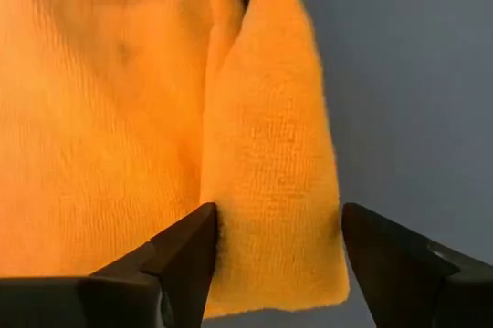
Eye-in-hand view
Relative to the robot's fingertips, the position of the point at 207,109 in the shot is higher.
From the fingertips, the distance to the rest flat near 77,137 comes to 96 mm.
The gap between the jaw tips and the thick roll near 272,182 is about 14 mm.
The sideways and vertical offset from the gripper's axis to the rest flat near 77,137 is 88 mm to the left and 23 mm up.
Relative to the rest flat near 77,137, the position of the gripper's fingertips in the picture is lower.
